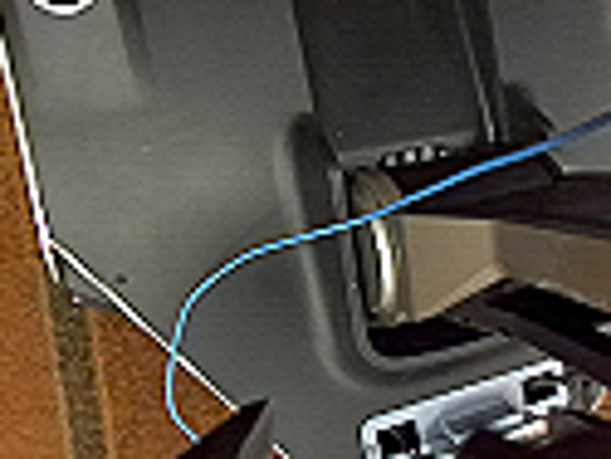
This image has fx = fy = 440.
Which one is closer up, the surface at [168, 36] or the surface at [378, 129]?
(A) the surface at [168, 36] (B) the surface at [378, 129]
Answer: (A)
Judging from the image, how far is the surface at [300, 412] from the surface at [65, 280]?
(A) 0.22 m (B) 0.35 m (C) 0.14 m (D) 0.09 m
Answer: (A)
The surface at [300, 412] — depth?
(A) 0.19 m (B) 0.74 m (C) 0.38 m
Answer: (C)
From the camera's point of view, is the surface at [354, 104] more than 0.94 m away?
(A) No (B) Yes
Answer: (A)
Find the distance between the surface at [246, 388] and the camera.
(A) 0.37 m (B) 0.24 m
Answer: (A)
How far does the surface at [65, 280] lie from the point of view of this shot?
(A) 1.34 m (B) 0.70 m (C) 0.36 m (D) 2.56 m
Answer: (C)
